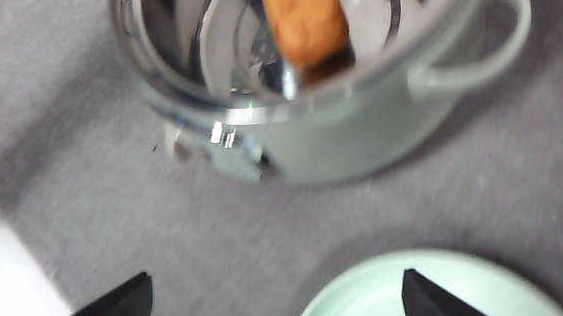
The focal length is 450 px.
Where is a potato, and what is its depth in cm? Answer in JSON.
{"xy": [303, 9], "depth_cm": 30.0}
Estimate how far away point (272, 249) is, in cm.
36.0
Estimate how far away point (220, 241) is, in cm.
37.7
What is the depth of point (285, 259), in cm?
35.3
